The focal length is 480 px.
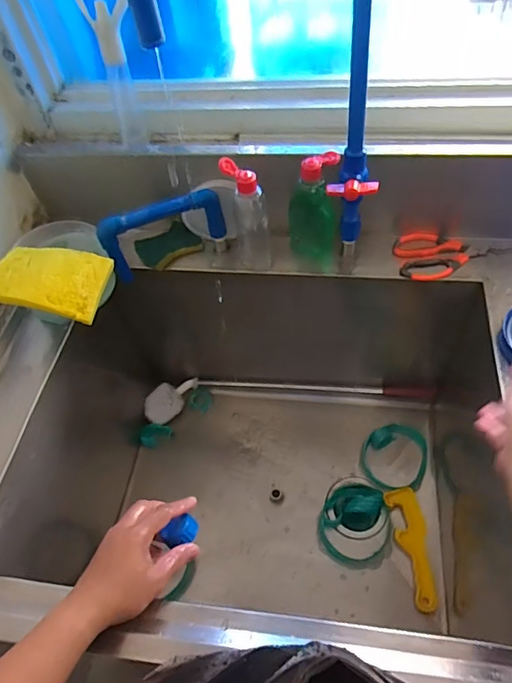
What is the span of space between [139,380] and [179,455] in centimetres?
17.9

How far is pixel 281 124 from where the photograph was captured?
73.9cm

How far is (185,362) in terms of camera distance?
1.06 m

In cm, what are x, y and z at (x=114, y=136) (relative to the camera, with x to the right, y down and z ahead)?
(-22.6, -32.8, 77.5)

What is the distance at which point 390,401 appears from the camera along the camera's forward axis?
3.326ft

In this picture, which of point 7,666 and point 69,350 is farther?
point 69,350

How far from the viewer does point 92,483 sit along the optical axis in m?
0.89

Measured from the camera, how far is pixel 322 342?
1117mm

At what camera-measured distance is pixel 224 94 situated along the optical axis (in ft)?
2.42

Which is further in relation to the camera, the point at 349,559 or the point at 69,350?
the point at 349,559

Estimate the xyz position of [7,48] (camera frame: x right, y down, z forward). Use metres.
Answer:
(-0.355, -0.418, 0.694)

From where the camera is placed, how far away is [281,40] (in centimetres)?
82.2

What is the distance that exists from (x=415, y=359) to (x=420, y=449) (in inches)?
8.20

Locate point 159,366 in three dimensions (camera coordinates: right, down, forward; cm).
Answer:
(-20.8, 5.4, 104.0)

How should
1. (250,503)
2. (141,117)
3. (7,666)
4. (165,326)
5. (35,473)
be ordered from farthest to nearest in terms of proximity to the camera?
(165,326) > (250,503) > (141,117) > (35,473) > (7,666)

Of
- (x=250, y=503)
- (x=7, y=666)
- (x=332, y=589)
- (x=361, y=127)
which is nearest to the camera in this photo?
(x=7, y=666)

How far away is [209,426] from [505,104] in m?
0.78

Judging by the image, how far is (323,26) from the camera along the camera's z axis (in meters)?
0.83

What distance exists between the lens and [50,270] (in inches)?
25.70

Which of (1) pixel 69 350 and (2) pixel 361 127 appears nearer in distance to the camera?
(2) pixel 361 127

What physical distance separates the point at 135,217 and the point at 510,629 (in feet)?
2.62

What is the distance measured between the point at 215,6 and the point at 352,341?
2.313 feet

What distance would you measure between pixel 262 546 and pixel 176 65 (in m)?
0.88
